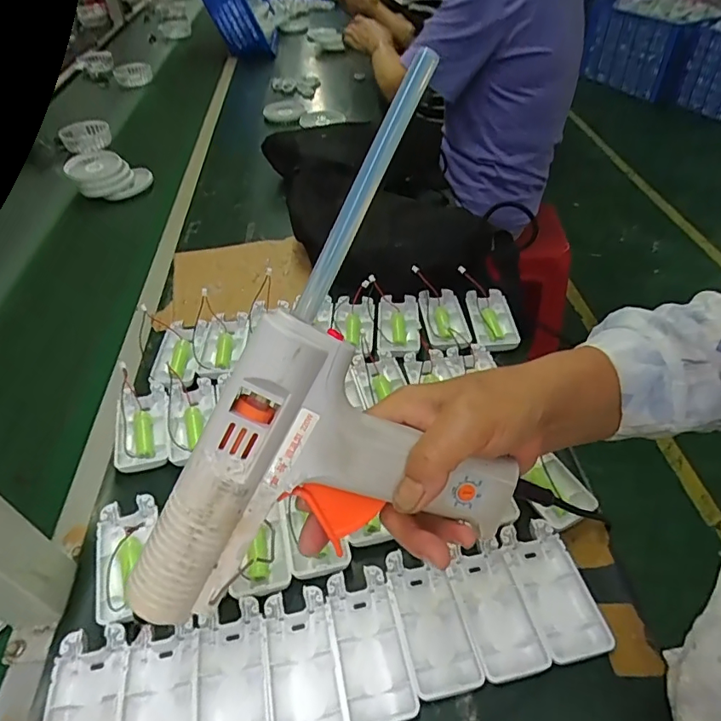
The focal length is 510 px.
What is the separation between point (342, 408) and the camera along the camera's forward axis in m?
0.25

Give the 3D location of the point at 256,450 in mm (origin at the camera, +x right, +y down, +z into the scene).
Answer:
(-51, 44, 250)

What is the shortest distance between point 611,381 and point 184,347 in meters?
0.41

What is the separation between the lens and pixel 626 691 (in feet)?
1.08

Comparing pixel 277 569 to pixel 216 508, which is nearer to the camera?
pixel 216 508

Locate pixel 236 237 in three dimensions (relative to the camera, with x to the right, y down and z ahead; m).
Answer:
(-0.171, -0.169, 0.702)

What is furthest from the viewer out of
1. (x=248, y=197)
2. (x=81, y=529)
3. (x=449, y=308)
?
(x=248, y=197)

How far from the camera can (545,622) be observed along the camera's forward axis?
0.36 m

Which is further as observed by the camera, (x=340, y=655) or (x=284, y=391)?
(x=340, y=655)

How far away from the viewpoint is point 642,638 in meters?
0.35

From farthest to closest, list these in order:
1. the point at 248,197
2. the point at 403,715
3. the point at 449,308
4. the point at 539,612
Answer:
the point at 248,197, the point at 449,308, the point at 539,612, the point at 403,715

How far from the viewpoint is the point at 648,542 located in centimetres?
118.5

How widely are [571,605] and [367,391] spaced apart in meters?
0.24

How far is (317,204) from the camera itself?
0.59m

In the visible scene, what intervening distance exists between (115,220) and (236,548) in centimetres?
64.1

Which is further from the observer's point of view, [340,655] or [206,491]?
[340,655]

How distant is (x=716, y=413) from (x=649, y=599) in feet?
3.68

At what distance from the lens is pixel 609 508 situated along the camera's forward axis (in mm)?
1195

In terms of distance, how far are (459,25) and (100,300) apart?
2.124 ft

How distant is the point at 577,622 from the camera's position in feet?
1.15

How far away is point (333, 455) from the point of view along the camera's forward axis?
0.846ft

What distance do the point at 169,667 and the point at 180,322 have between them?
0.34 meters

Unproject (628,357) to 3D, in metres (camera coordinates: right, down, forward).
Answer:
(0.164, -0.002, 0.312)
